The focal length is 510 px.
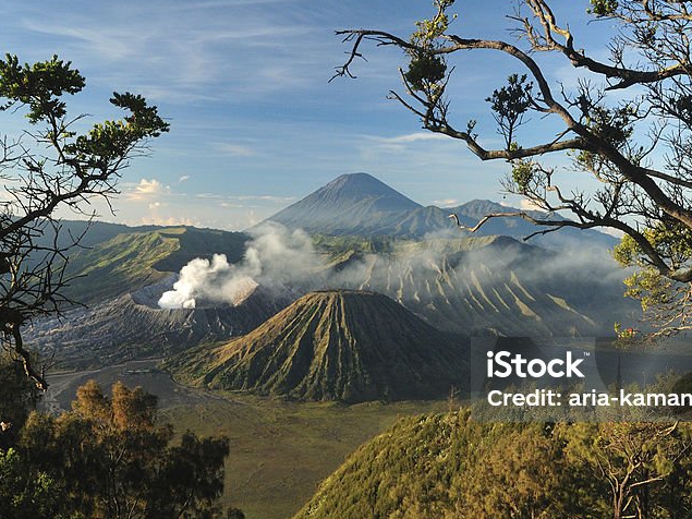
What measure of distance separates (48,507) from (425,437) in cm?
6039

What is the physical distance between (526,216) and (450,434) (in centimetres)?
5547

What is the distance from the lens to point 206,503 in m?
19.0

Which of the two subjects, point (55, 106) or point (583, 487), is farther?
point (583, 487)

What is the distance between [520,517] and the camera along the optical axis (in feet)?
61.3

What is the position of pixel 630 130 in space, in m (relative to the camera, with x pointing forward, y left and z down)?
(6.74, -3.83, -1.74)

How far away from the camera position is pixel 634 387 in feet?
67.3

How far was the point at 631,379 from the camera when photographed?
24.4 meters

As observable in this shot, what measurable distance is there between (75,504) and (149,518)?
6.14 metres

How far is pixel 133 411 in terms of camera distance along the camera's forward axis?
1874 cm

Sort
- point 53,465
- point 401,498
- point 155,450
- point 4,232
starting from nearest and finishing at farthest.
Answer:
point 4,232 → point 53,465 → point 155,450 → point 401,498

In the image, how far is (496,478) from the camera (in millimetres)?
18989

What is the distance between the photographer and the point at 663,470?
61.4 feet

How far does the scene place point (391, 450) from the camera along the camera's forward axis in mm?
63944

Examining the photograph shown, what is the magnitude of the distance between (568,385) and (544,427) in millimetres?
20125

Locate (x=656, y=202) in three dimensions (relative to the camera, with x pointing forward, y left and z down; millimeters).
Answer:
(5974, -3711, -684)

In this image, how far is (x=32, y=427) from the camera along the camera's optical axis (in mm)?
17391

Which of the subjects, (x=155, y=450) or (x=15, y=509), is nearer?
(x=15, y=509)

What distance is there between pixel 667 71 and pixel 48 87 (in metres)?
9.10

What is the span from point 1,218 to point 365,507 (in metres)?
56.3

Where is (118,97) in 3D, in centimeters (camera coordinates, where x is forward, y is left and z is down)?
(905, 395, -283)

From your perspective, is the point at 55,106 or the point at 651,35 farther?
the point at 55,106

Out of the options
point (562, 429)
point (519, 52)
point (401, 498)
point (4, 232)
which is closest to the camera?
point (4, 232)
